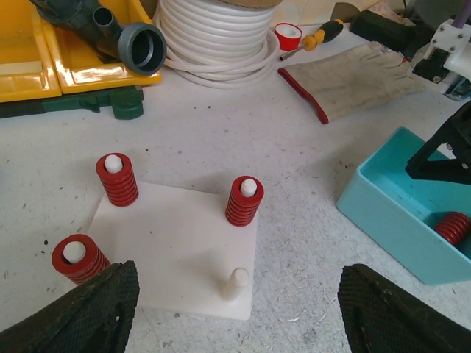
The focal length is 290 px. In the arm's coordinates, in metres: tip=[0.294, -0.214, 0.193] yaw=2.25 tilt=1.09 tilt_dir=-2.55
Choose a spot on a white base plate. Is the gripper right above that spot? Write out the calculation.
White base plate: at (180, 240)
Spot straight below the gripper: (209, 347)
Offset right in the image ≈ -0.034 m
Offset up in the image ≈ 0.088 m
Image right, in the arm's axes = (cos(yaw), sin(yaw)) = (cos(2.25), sin(2.25)) = (-0.628, 0.778)
Image up, in the arm's axes = (-sin(yaw), cos(yaw)) = (-0.778, -0.628)
Move = offset right × image right + offset up × image up = -0.034 × (-0.628, 0.778) + 0.088 × (-0.778, -0.628) = (-0.047, -0.082) m
Target = tip + move = (0.294, -0.214) + (-0.047, -0.082) = (0.247, -0.296) m
Length of the move = √((-0.047)² + (-0.082)²) = 0.095 m
Lined up (within 0.02 m)? 0.095 ≥ 0.02, so no
